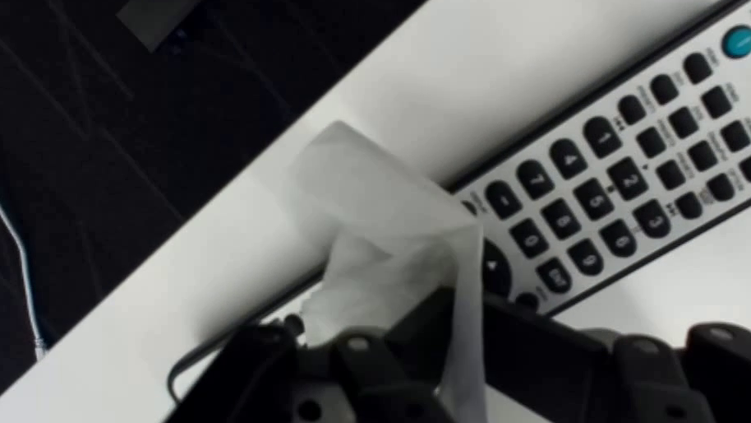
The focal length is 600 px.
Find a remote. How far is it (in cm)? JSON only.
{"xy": [643, 155], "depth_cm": 16.1}
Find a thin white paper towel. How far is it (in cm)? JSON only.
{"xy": [380, 197], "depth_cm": 16.8}
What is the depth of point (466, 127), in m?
0.177
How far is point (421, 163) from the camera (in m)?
0.182
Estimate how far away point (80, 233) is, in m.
1.059
